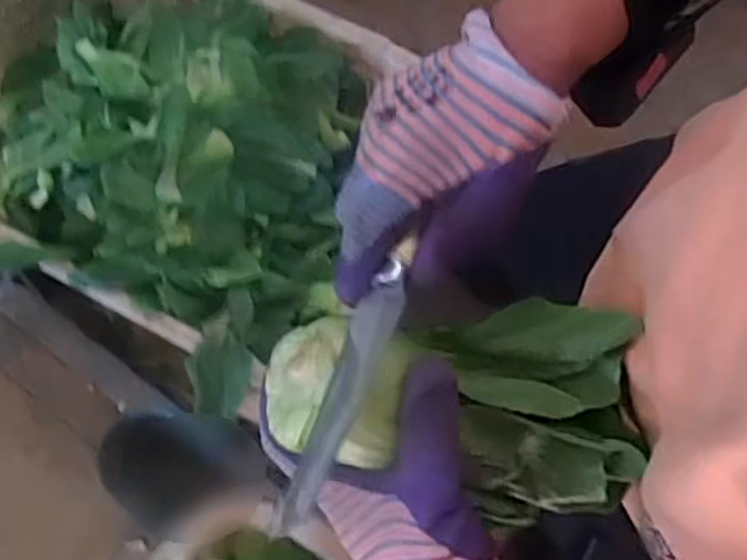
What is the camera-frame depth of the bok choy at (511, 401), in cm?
36.0
